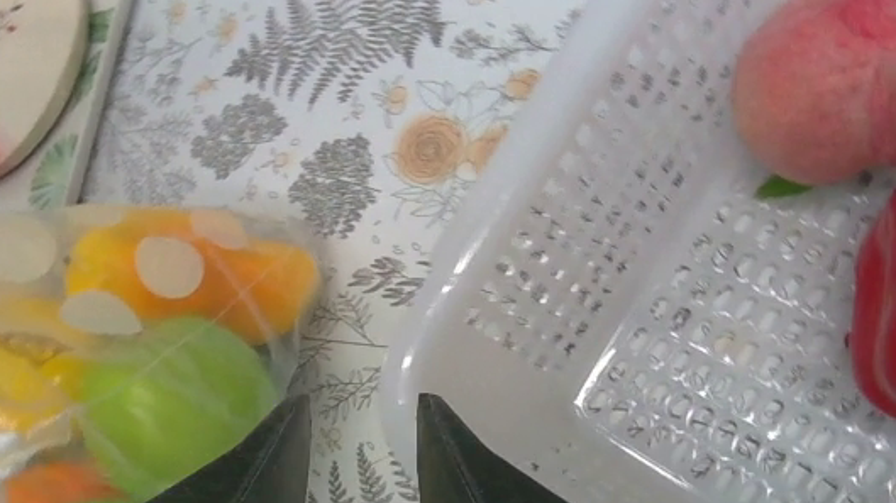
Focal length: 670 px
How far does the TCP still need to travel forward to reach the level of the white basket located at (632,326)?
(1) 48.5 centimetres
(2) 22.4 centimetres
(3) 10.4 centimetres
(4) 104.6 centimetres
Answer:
(3) 10.4 centimetres
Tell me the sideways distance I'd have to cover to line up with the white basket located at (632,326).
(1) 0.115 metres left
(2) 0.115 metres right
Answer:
(2) 0.115 metres right
